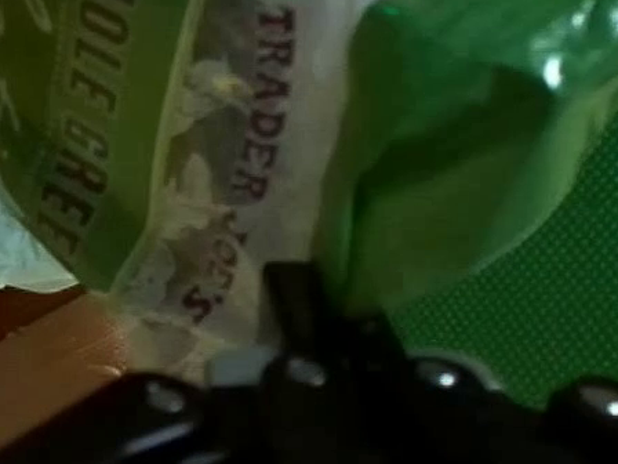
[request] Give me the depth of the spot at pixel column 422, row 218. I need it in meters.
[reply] 0.146 m
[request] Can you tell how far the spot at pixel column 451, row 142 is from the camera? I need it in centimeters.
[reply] 13.9 cm
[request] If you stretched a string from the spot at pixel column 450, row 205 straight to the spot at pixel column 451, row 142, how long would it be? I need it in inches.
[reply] 0.4 in
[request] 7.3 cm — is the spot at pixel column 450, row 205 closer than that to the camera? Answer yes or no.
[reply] no
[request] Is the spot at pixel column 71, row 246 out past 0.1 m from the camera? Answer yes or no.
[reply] yes
